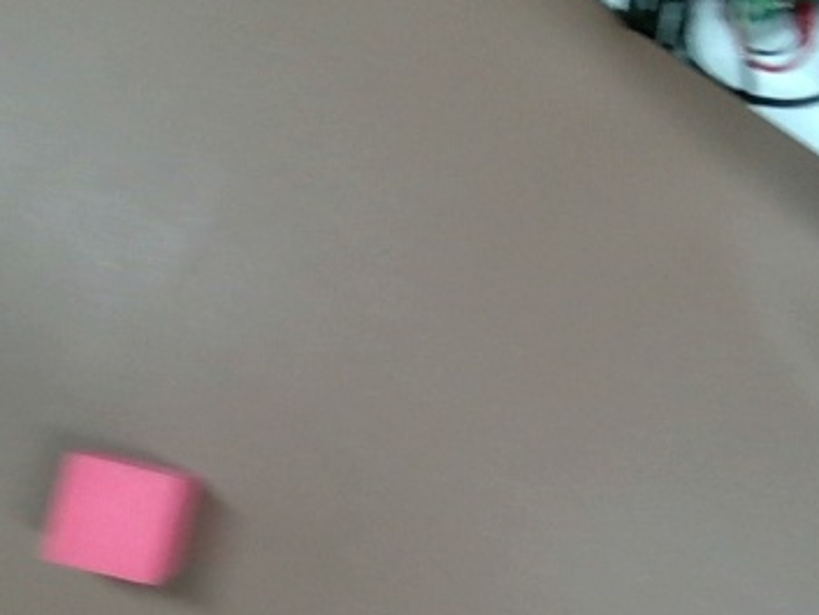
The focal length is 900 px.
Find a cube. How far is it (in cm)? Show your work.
Location: (121, 518)
Edges: (109, 578), (138, 459)
Apparent size = √((138 - 109)² + (578 - 459)²) = 122 px
True size ≈ 6.4 cm
Distance = focal length × true size / apparent size = 900 × 6.4 / 122 = 47.2 cm
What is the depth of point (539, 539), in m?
0.54
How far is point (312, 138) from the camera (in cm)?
54.5
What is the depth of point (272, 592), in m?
0.53
